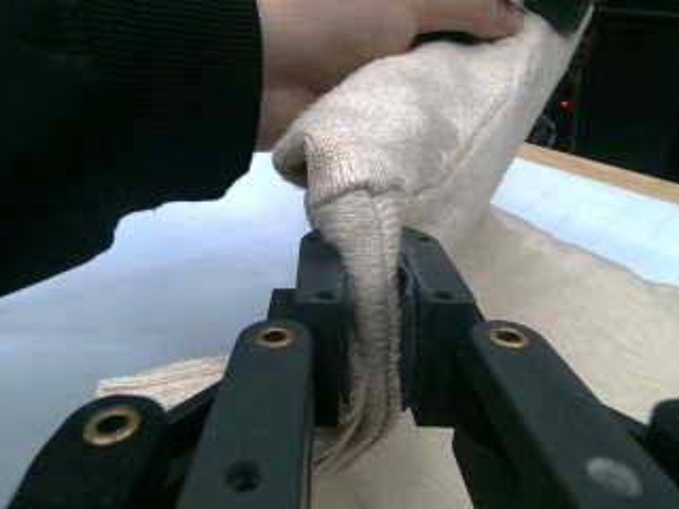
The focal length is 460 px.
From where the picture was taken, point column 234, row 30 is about 13.7 cm away.
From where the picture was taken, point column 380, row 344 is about 9.4 cm away.
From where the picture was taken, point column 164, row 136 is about 13.7 cm away.
